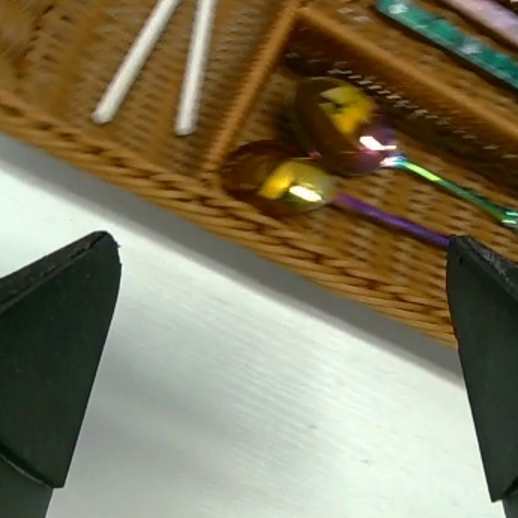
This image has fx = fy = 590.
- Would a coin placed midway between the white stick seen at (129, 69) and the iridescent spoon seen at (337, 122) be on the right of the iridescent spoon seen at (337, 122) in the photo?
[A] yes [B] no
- B
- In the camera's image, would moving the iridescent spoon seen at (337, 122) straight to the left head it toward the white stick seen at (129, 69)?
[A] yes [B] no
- A
